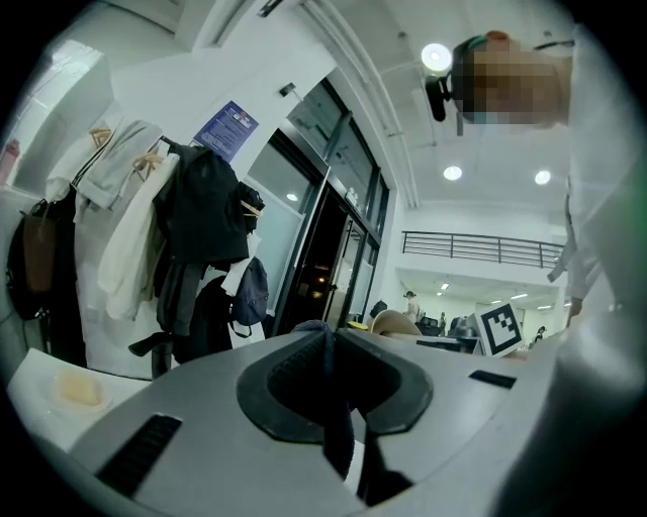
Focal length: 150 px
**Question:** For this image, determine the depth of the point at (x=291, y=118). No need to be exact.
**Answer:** Approximately 1.6 metres.

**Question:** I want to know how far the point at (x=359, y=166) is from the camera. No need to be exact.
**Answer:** Approximately 3.2 metres.

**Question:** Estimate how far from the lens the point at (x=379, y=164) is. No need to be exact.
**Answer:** Approximately 3.7 metres.

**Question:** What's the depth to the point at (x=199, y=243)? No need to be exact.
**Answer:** Approximately 0.5 metres.

